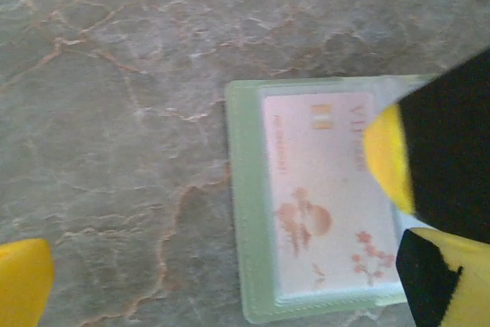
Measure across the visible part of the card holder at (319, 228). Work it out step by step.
Actual size: about 10.2 cm
Edges: (327, 79), (335, 310)
Apparent size = sqrt((335 - 327)^2 + (310 - 79)^2) = 231 px
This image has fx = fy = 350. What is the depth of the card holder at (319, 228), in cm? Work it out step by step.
Distance = focal length * actual size / apparent size = 350 * 10.2 / 231 = 15.5 cm
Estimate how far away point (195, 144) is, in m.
0.17
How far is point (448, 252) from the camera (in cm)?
7.6
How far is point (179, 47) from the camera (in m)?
0.18
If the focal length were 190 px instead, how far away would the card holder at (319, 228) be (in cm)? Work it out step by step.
Distance = focal length * actual size / apparent size = 190 * 10.2 / 231 = 8.4 cm
